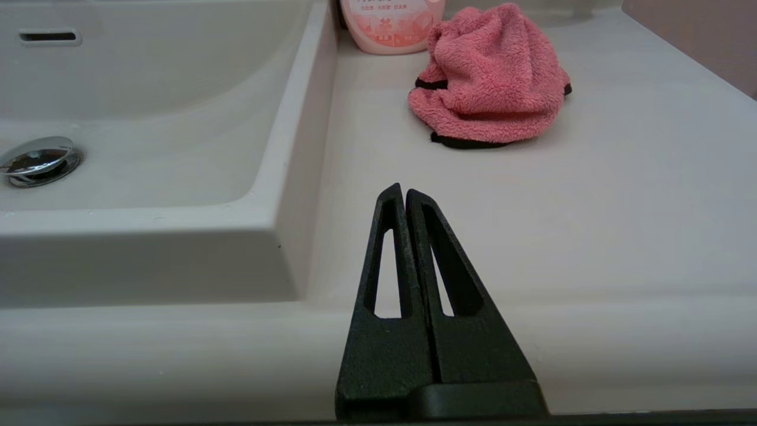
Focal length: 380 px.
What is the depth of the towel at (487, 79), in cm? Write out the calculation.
True span ≈ 12.1 cm
Opposite edges: (420, 120), (550, 42)
Span in pixels = √((550 − 420)² + (120 − 42)²) = 152 px
Distance = focal length × true span / span in pixels = 380 × 12.1 / 152 = 30.2 cm
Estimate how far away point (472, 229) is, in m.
0.243
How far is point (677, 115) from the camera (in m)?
0.321
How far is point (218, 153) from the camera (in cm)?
36.5
